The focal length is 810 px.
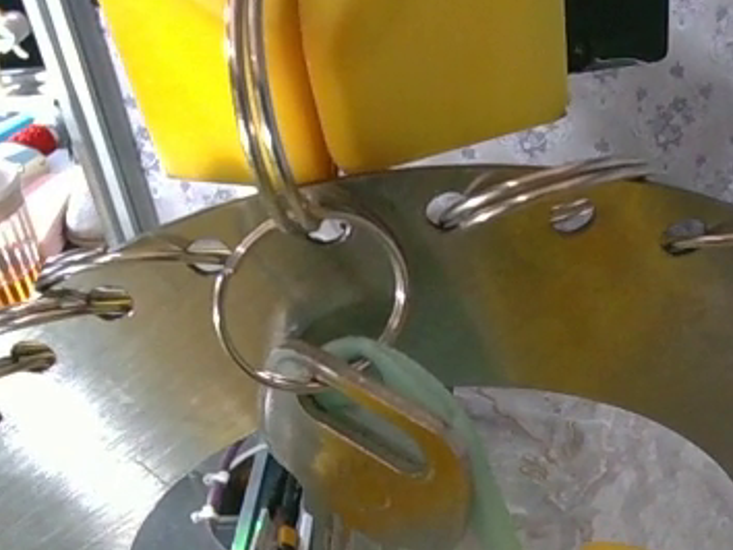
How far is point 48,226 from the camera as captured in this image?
0.774 metres

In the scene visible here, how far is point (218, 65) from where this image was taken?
0.241 feet

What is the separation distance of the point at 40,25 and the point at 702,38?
527mm

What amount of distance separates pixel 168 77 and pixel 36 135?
3.131 feet

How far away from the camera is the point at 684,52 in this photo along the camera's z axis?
25.16 inches

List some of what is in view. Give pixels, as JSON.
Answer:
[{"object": "keys", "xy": [369, 455]}, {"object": "keyring", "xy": [251, 73]}]

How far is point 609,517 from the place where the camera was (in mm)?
468

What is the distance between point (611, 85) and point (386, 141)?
636 millimetres

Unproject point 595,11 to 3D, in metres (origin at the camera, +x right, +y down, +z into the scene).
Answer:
(0.040, -0.046, 0.140)

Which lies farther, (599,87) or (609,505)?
(599,87)

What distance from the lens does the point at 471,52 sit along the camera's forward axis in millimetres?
76

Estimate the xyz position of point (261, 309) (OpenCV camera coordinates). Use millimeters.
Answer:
(-15, 5, 116)

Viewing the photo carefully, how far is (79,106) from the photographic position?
696mm

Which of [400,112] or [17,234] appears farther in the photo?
[17,234]

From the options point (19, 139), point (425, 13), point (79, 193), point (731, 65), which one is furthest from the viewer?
point (19, 139)

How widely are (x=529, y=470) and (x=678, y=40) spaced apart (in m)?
0.368

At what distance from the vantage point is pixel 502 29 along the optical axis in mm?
77

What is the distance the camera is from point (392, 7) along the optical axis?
0.228ft
